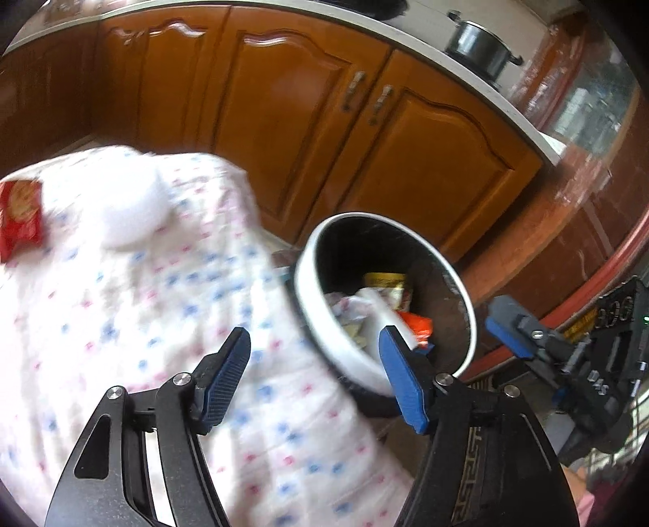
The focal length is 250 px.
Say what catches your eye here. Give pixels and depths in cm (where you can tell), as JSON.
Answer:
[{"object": "red wrapper", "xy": [20, 219]}, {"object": "tabletop", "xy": [122, 292], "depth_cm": 14.5}]

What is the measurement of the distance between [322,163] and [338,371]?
561mm

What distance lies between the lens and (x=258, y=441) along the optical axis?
0.405 ft

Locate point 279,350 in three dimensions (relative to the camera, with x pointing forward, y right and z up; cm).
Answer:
(16.4, -2.3, -5.7)

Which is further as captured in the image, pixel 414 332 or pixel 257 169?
pixel 257 169

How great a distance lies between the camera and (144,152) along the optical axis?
78.9 cm

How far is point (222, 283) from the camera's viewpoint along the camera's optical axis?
0.182 meters

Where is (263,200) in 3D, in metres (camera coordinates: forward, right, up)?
(0.761, -0.153, 0.208)

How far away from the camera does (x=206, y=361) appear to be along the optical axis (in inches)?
3.35

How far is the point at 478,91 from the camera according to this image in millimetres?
334

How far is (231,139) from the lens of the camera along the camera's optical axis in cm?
65.1

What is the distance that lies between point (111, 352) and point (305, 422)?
13.7 centimetres

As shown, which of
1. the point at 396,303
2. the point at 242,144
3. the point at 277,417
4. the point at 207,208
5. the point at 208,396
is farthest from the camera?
the point at 242,144

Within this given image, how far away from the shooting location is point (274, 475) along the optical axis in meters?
0.110

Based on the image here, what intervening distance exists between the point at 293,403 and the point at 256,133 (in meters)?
0.672

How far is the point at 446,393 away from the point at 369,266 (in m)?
0.254

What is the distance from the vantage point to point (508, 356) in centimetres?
34.1

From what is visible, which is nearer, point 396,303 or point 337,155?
point 396,303
